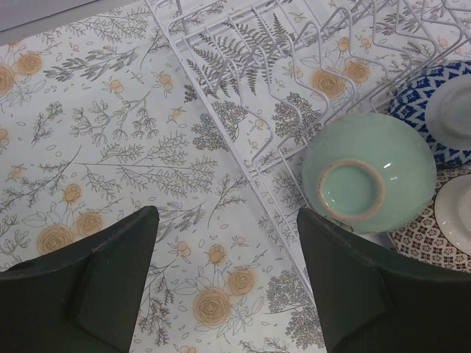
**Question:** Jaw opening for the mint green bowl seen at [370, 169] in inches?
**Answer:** ~4.3 inches.

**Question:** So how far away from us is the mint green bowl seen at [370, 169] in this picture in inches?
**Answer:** ~8.7 inches.

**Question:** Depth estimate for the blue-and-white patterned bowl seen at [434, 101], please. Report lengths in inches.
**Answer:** ~10.5 inches.

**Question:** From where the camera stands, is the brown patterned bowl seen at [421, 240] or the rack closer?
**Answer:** The brown patterned bowl.

